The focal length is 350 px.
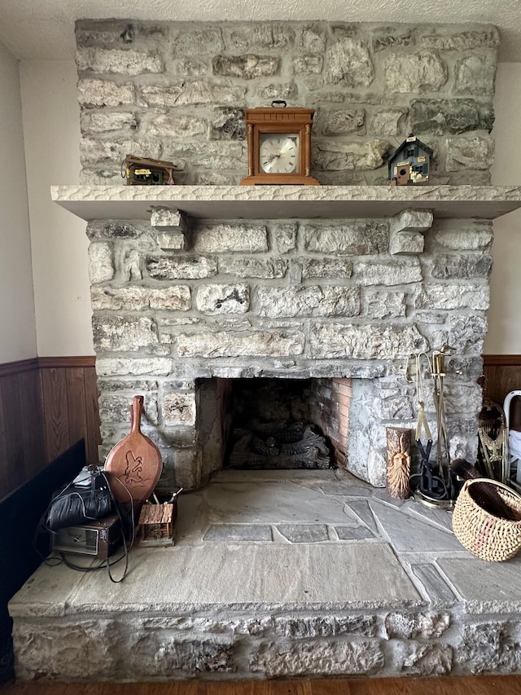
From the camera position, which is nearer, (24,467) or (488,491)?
(488,491)

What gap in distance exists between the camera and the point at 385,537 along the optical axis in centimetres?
142

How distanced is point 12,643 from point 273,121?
6.97 ft

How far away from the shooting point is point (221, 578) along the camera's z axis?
47.6 inches

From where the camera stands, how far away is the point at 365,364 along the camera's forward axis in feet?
5.49

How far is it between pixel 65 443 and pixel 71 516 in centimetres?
87

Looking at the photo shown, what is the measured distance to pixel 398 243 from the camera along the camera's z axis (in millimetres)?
1548

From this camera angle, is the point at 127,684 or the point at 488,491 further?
the point at 488,491

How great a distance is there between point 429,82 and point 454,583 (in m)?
2.02

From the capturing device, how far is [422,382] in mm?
1685

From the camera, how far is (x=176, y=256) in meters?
1.60

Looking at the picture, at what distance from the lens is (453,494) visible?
5.36 feet

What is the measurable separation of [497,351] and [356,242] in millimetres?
1154

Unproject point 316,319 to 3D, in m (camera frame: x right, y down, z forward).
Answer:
(0.26, -0.13, 1.64)

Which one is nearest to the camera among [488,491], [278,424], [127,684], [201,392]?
[127,684]

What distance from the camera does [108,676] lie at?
114cm

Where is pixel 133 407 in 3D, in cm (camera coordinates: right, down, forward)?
(-55, 26, 153)

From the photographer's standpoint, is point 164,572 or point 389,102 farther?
point 389,102

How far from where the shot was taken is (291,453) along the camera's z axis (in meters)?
2.13

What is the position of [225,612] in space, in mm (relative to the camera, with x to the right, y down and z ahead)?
(-111, 850, 1120)

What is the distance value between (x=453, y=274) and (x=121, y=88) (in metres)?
1.71

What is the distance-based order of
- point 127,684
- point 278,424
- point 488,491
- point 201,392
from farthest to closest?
point 278,424, point 201,392, point 488,491, point 127,684

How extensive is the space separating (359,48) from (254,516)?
213 centimetres
